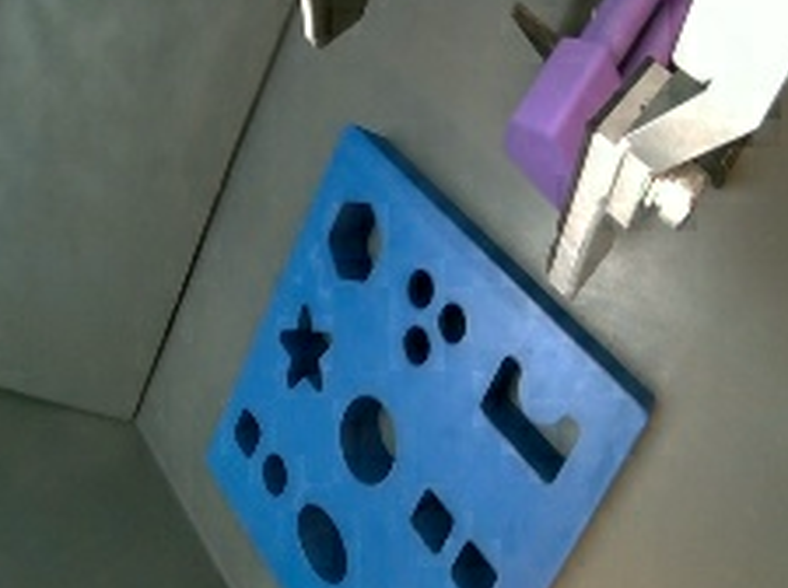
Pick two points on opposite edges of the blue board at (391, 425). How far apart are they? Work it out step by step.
Actual size ≈ 23.9 cm
Endpoints: (253, 344), (576, 534)
Size in the image = √((576 − 253)² + (534 − 344)²) = 375 px
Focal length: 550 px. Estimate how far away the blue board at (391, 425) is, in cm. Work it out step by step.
Depth = focal length × actual size / size in the image = 550 × 23.9 / 375 = 35.1 cm
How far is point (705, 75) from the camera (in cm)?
9.4
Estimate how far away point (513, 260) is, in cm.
36.1
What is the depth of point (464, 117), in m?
0.388
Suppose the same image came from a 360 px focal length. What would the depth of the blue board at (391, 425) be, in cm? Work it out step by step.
Depth = focal length × actual size / size in the image = 360 × 23.9 / 375 = 22.9 cm
